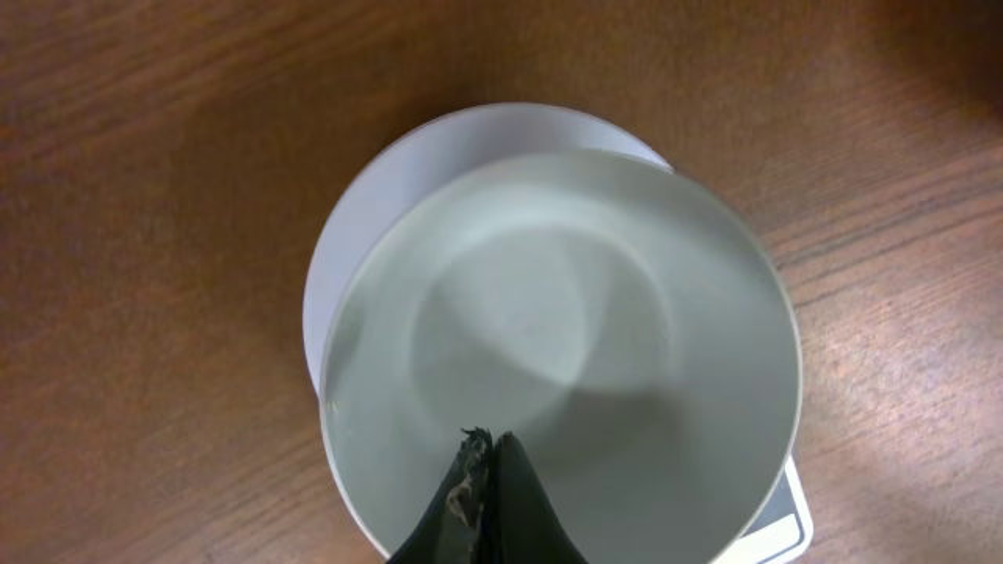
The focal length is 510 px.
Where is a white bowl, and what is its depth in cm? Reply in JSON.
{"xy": [566, 314], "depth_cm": 17.0}
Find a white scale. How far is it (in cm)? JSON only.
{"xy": [486, 133], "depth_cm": 16.3}
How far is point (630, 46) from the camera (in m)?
0.201
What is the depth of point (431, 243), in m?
0.152
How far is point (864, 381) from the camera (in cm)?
22.4
